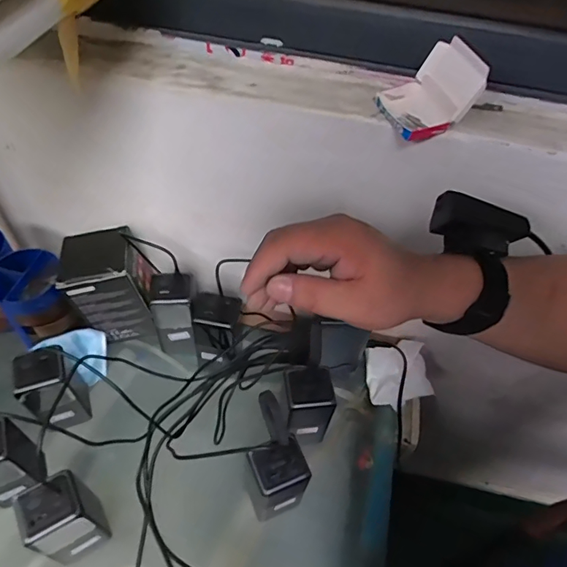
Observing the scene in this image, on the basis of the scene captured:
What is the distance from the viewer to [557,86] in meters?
0.48

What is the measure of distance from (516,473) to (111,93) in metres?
1.06

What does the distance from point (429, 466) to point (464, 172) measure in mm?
799

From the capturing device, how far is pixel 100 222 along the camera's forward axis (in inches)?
25.65

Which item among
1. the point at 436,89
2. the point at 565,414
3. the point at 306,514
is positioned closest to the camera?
the point at 436,89

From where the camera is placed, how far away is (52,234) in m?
0.70

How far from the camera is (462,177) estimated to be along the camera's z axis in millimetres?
464

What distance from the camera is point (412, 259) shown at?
0.33m

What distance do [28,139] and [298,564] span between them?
640 mm

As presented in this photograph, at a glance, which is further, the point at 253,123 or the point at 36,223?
the point at 36,223

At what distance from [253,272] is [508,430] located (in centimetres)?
77.4

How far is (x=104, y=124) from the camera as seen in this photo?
1.704 ft

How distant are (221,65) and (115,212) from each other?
260 millimetres

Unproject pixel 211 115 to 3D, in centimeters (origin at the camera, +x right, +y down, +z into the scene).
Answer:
(-7.4, -17.4, 47.7)

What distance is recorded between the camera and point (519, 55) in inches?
18.49

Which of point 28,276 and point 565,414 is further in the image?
point 565,414

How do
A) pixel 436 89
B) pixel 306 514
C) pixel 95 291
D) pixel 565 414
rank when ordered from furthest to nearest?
pixel 565 414, pixel 306 514, pixel 95 291, pixel 436 89

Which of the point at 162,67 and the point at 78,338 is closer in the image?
the point at 162,67

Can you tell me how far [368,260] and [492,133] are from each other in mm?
235

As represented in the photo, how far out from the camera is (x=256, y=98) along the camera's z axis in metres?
0.45

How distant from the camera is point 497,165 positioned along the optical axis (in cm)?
44.6

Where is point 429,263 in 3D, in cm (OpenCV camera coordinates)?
(10.5, -1.4, 33.1)

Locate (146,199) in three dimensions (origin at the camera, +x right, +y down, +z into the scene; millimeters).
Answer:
(-177, -108, 597)
